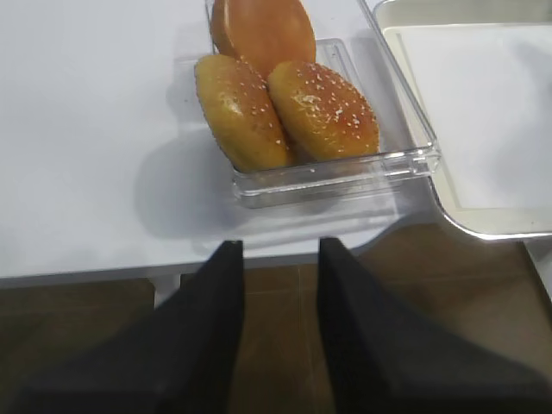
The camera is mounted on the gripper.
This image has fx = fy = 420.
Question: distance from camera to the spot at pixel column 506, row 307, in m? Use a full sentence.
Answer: Measured from the camera, the spot at pixel column 506, row 307 is 1.090 m away.

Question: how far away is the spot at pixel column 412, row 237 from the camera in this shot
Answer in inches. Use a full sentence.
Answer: The spot at pixel column 412, row 237 sits 46.4 in from the camera.

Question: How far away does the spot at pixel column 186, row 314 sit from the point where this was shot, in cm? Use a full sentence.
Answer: The spot at pixel column 186, row 314 is at a depth of 8.0 cm.

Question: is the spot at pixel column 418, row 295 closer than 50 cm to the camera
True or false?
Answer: false

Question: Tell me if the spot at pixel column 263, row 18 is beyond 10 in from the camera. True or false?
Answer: true

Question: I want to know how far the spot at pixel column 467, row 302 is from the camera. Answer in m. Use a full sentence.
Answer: In this image, the depth of the spot at pixel column 467, row 302 is roughly 1.093 m.

